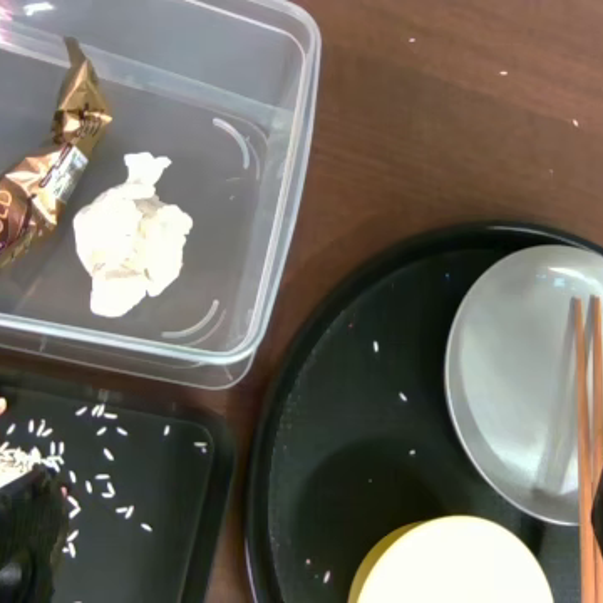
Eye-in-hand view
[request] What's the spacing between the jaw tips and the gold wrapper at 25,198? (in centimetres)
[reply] Approx. 27.5 centimetres
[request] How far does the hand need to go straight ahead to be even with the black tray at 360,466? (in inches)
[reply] Approx. 7.4 inches
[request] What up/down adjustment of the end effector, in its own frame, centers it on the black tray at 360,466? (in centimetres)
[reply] Down: 16.9 centimetres
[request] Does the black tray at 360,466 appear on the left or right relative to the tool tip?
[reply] Right
